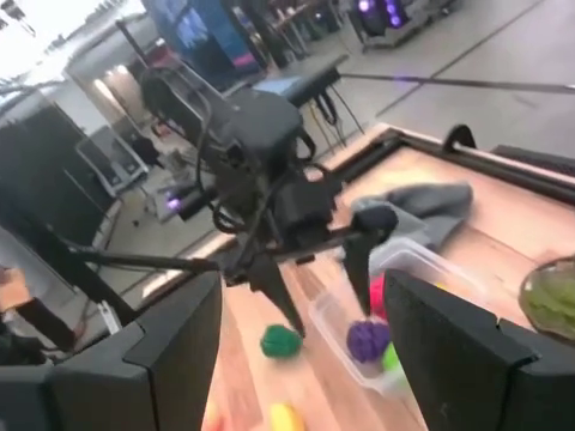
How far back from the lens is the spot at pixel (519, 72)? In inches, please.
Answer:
107.8 inches.
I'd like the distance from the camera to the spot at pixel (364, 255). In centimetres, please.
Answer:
Maybe 39.4 centimetres.
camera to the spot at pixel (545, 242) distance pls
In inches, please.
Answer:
19.7 inches.
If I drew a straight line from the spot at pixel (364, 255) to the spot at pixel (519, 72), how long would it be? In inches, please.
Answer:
I get 116.8 inches.
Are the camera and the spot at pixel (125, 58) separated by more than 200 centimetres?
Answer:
Yes.
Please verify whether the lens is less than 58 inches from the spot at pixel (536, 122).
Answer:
No.
